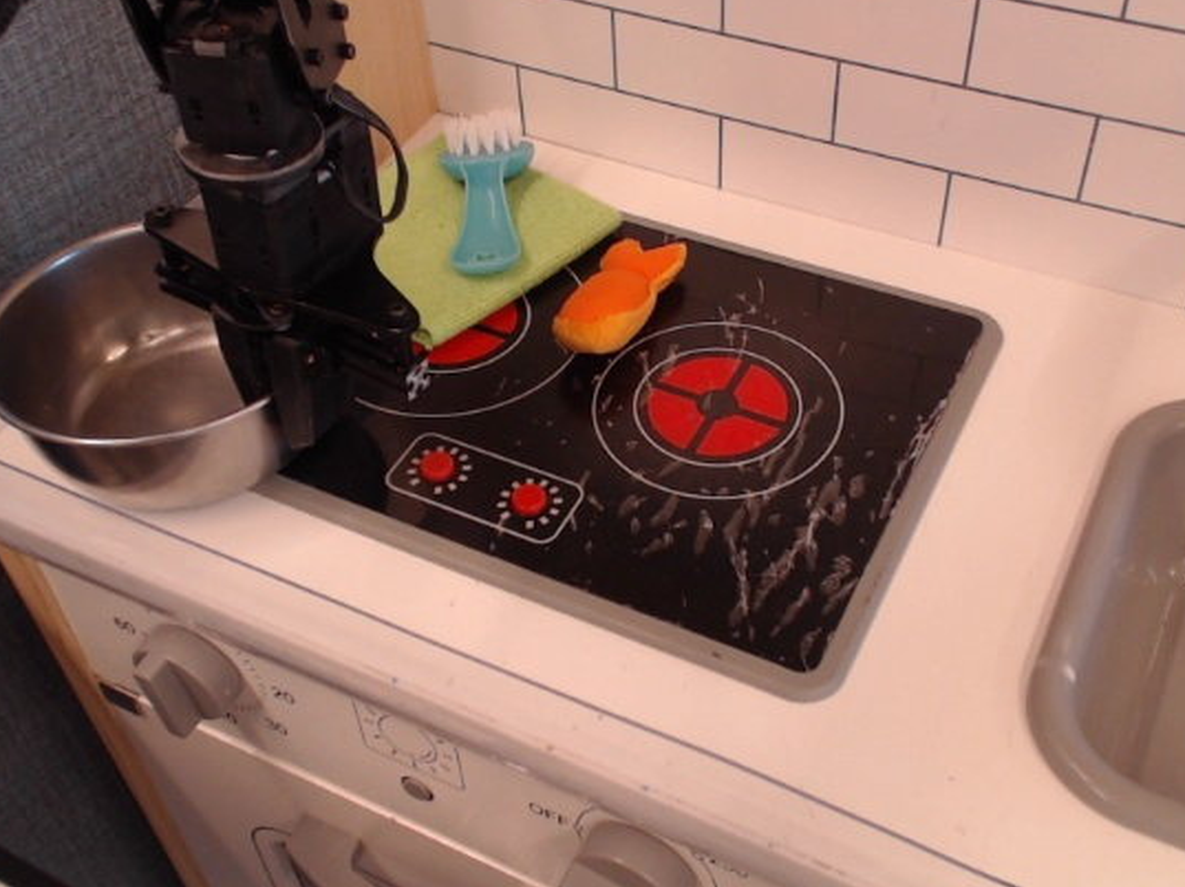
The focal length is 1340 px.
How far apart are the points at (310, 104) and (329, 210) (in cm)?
3.7
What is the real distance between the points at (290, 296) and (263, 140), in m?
0.05
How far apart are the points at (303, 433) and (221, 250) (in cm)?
6.7
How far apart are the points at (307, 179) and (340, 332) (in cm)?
5.0
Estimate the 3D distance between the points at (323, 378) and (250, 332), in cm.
2.9
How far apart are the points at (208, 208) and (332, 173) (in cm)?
3.7
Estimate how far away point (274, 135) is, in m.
0.36
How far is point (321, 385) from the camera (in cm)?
41.3
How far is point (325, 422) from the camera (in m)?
0.43
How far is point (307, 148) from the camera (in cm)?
37.2
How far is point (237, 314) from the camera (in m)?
0.42
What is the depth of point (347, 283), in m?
0.40
